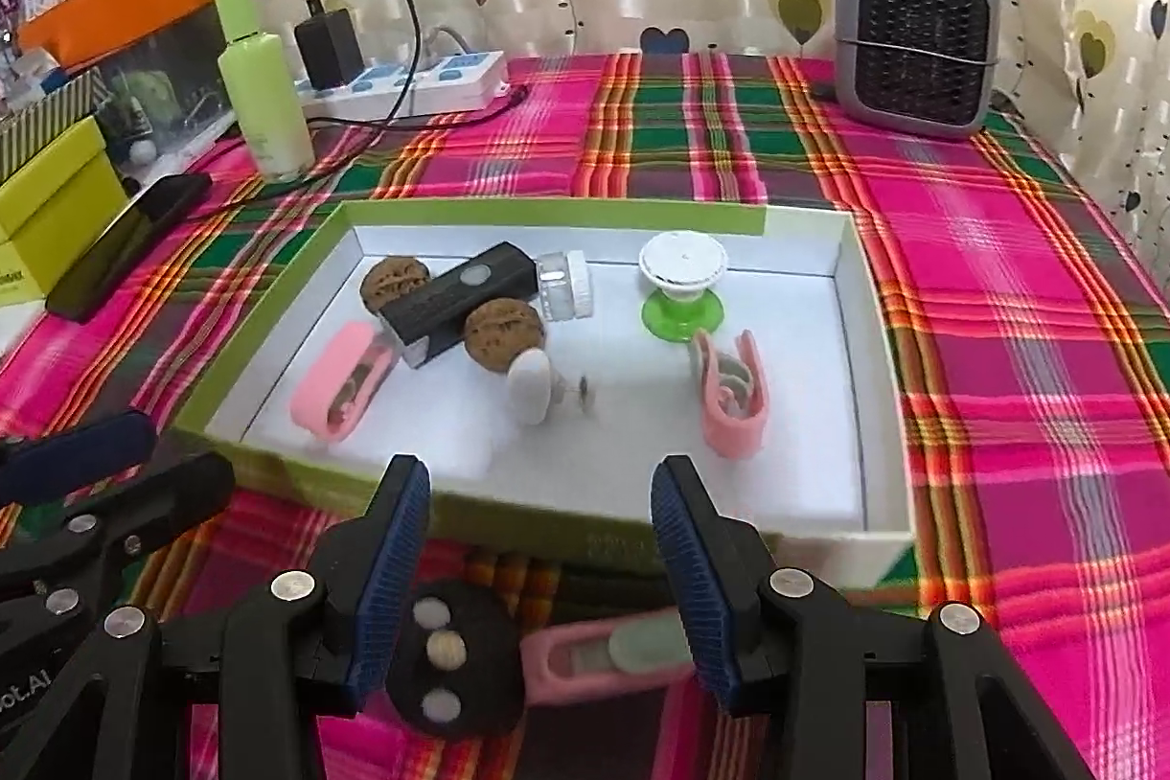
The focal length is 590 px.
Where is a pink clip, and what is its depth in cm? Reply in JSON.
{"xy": [329, 404], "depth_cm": 20.2}
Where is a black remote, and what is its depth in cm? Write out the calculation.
Pixel: (424, 322)
Endpoints: (394, 340), (531, 259)
Size in pixels = sqrt((531 - 394)^2 + (340 - 259)^2) = 159 px
True size: about 6.5 cm
Distance = focal length * true size / size in pixels = 590 * 6.5 / 159 = 24.1 cm
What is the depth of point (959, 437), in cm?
16.8
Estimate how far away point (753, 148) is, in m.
0.338
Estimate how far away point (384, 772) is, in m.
0.125
